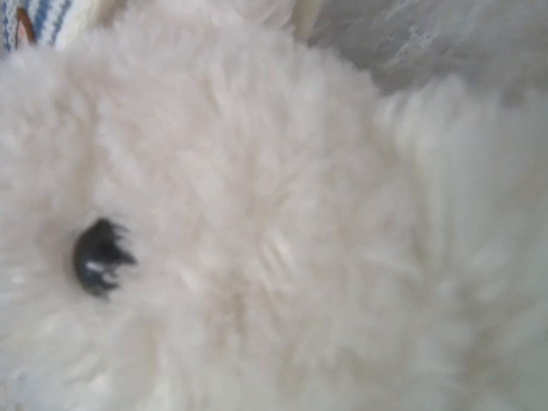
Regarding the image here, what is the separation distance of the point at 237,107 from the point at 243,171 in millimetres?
11

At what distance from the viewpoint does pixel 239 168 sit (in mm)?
61

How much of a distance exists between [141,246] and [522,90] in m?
0.141

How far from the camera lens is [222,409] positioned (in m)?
0.053

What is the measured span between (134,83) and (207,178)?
0.079ft

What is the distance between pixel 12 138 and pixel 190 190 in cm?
3.4

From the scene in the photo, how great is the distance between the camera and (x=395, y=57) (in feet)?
0.540

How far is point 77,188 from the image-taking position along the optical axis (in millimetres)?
57

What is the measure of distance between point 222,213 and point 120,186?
0.75 inches

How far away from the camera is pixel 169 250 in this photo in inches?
2.27

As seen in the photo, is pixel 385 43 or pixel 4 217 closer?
pixel 4 217

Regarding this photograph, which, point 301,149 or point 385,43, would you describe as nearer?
point 301,149

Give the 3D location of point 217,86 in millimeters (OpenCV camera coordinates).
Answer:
(-11, -20, 65)

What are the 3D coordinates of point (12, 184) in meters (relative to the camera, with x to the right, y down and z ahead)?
(-0.046, -0.004, 0.054)

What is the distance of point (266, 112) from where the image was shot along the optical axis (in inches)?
2.54

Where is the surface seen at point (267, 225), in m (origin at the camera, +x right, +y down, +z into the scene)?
(-0.002, 0.003, 0.060)

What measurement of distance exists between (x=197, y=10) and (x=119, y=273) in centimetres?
6.1

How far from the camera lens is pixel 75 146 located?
5.8 centimetres

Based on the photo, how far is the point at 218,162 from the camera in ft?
0.201

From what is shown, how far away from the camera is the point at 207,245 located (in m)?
0.058
